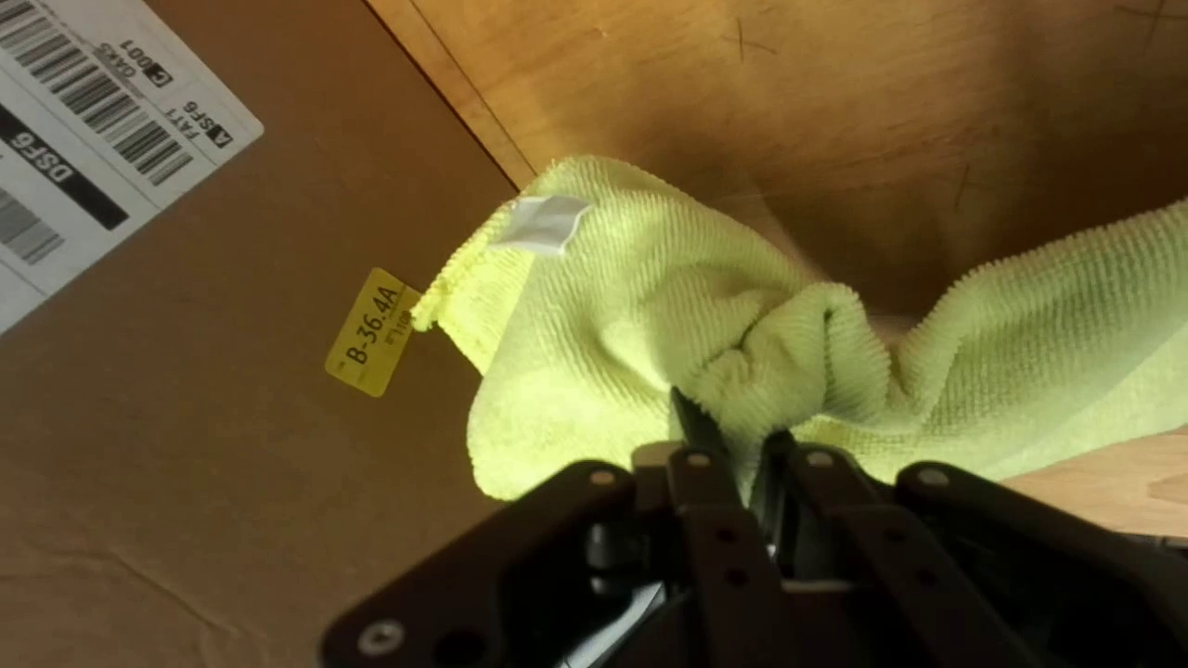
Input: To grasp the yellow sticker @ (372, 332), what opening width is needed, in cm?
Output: roughly 2.4 centimeters
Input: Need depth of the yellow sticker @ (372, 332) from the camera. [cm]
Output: roughly 25.5 centimeters
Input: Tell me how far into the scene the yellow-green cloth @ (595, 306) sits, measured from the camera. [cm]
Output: roughly 17.4 centimeters
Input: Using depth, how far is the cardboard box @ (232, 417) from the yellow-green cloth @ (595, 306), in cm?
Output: roughly 12.6 centimeters
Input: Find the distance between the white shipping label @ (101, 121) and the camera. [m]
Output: roughly 0.207 meters
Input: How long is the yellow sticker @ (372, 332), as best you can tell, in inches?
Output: roughly 1.8 inches
